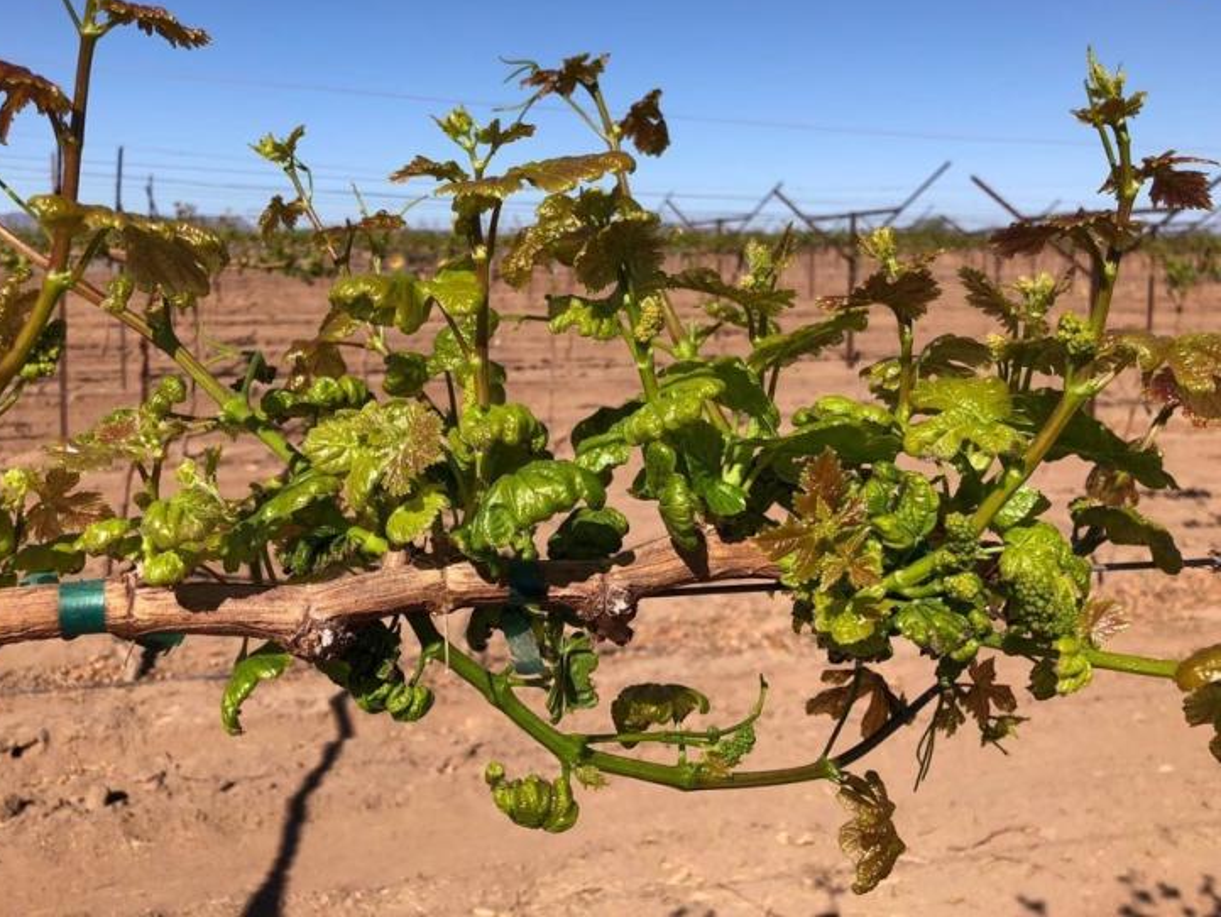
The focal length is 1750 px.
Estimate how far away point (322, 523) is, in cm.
83.6
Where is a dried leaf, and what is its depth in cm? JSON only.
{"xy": [868, 829], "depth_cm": 83.7}
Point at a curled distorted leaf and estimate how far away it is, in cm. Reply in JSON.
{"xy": [543, 176], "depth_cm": 71.5}
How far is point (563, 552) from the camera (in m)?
0.81
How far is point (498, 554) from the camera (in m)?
0.78
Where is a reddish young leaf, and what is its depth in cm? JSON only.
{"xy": [153, 22], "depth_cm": 71.3}
